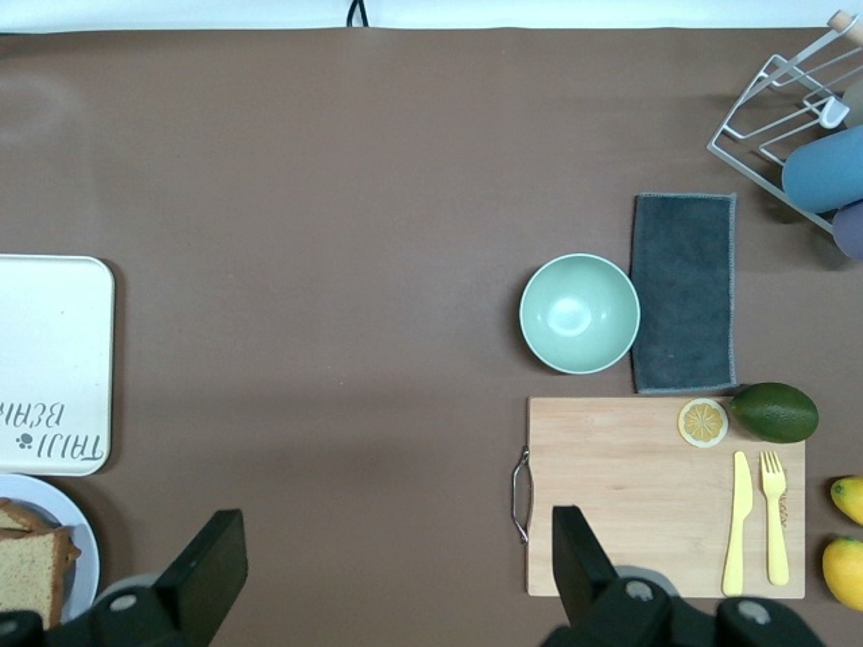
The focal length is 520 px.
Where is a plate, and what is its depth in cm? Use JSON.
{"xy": [24, 491], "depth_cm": 60.3}
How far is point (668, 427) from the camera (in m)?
0.62
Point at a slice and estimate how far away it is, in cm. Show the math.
Pixel: (703, 421)
Endpoints: (703, 398), (703, 448)
Apparent size = 448 - 398 = 50 px
Real size ≈ 5.9 cm
Distance from the camera = focal length × real size / apparent size = 520 × 5.9 / 50 = 61.4 cm
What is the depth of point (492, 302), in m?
0.63
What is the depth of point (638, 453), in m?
0.61
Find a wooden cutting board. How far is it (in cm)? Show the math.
Pixel: (651, 492)
Endpoints: (533, 495), (804, 498)
Apparent size = √((804 - 533)² + (498 - 495)²) = 271 px
Real size ≈ 32.3 cm
Distance from the camera = focal length × real size / apparent size = 520 × 32.3 / 271 = 62.0 cm
